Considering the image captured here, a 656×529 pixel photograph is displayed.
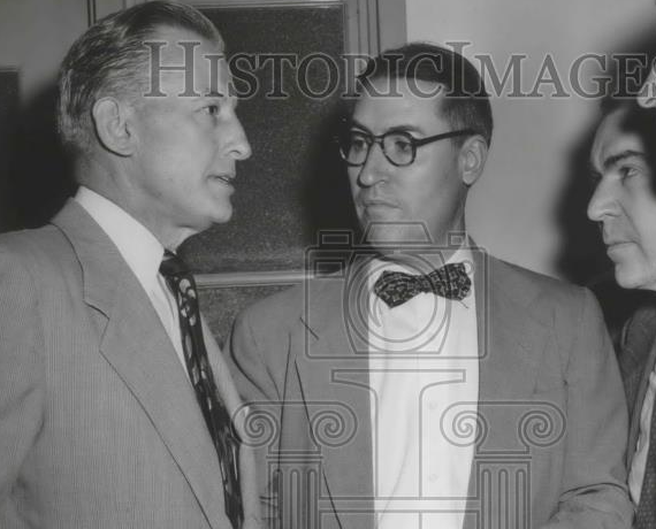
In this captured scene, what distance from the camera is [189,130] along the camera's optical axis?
87.3 inches

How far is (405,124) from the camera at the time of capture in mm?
2237

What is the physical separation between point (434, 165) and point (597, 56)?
0.40m

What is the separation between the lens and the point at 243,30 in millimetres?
2326

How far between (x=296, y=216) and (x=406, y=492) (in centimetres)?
58

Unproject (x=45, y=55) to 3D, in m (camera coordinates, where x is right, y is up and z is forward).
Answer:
(-0.54, 0.40, 2.36)

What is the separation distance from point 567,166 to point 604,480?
62cm

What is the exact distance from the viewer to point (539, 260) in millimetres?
2301

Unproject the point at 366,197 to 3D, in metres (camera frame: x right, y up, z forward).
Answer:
(0.07, 0.13, 2.25)

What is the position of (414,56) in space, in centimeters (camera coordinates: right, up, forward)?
(17, 39, 228)

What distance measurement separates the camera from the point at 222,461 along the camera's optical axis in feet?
6.98

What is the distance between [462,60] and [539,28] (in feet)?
0.56

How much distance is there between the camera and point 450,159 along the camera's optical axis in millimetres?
2250

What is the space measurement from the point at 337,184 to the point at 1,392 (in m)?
0.72

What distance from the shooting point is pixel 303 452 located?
85.4 inches

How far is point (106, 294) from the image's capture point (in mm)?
2061

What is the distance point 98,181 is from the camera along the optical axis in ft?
7.11

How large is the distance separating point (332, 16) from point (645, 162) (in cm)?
66
